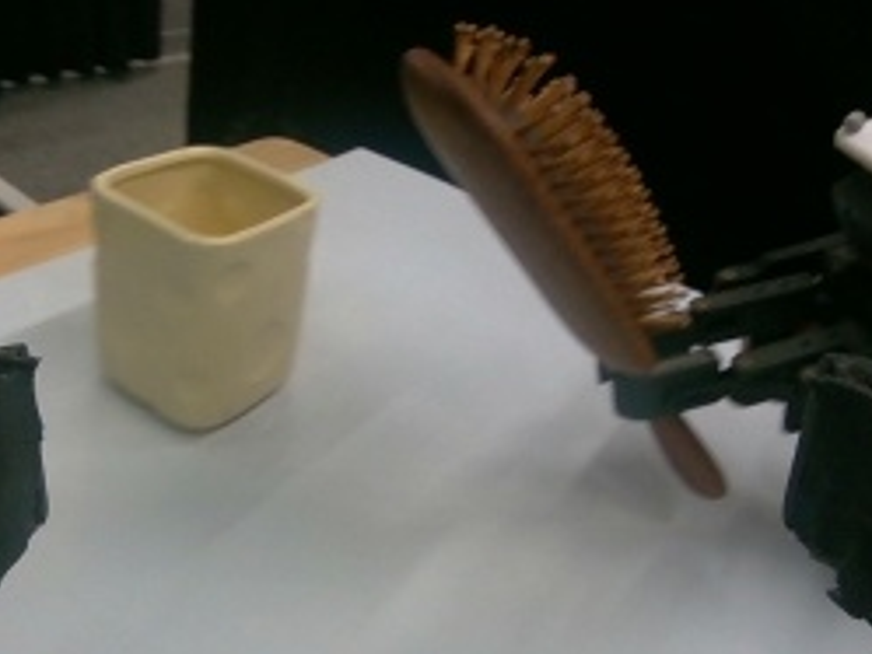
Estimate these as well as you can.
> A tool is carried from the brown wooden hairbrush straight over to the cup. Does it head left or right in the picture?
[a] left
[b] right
a
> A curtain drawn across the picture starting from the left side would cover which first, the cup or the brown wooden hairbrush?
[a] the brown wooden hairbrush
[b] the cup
b
